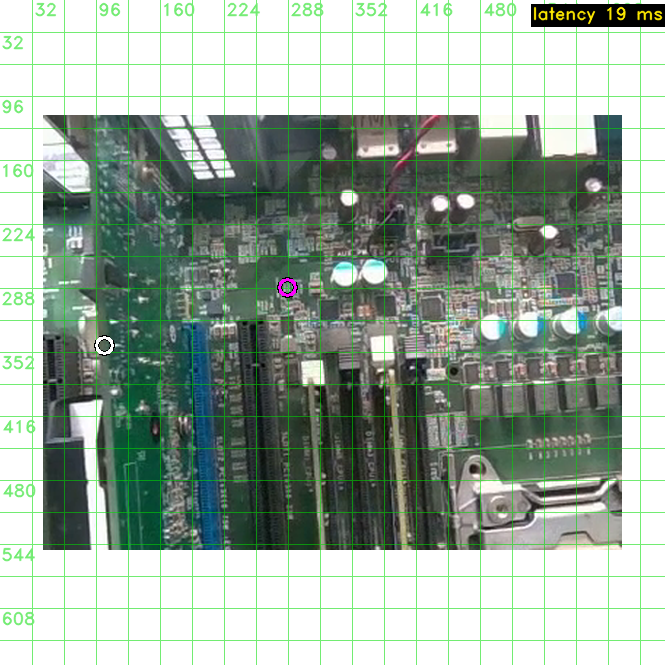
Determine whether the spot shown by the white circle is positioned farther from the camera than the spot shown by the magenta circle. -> No
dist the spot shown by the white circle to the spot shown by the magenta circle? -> My estimate is 8.2cm.
